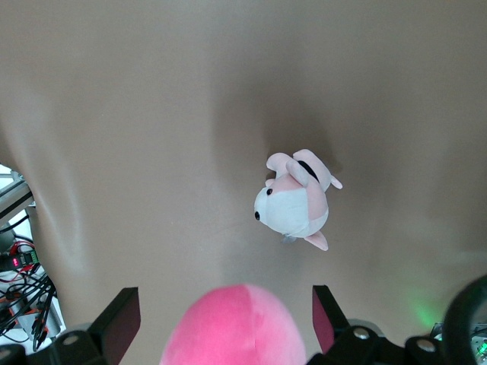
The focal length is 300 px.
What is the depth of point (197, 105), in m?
0.518
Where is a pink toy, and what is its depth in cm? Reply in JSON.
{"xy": [239, 325], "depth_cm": 21.1}
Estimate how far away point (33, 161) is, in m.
0.560
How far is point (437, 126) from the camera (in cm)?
53.8
